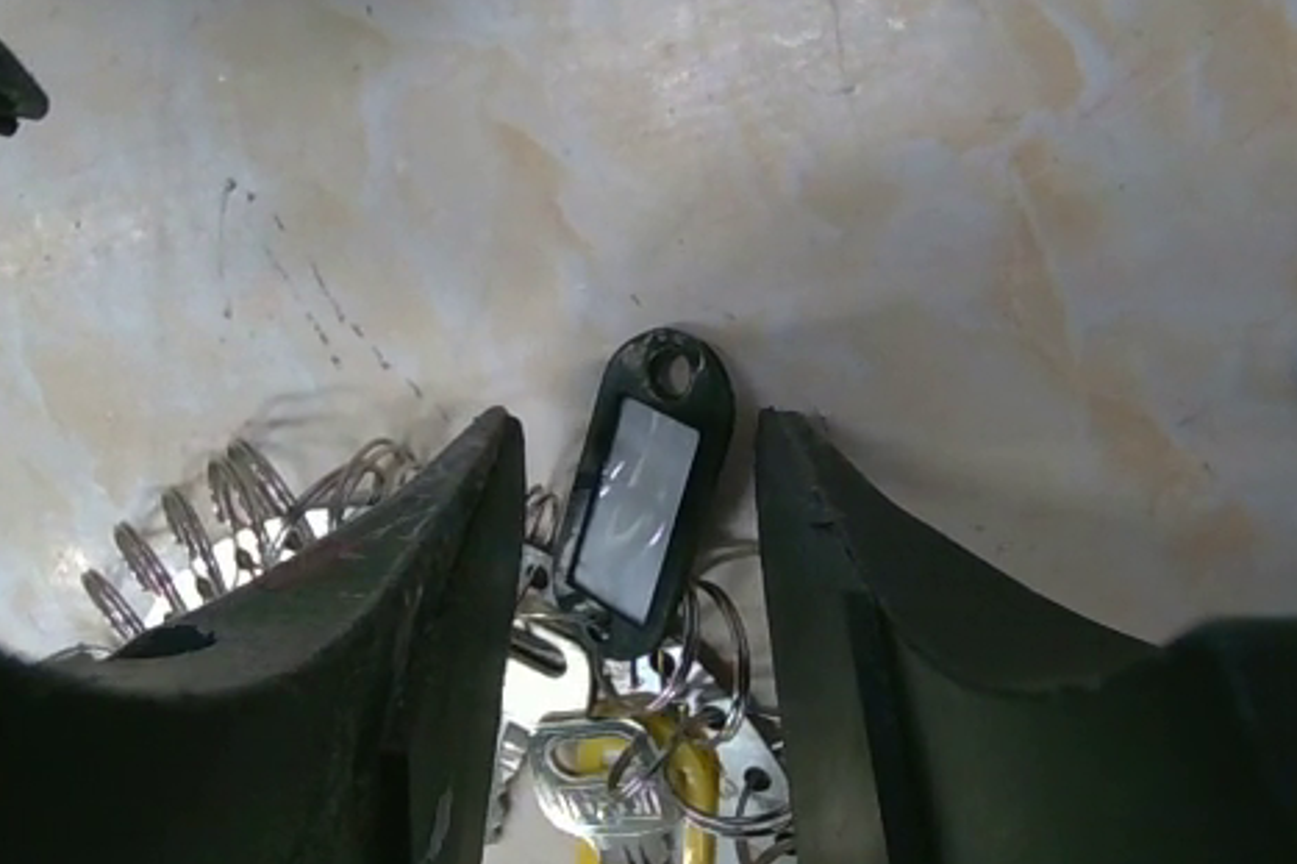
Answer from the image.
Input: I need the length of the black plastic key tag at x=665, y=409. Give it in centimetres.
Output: About 4.9 cm
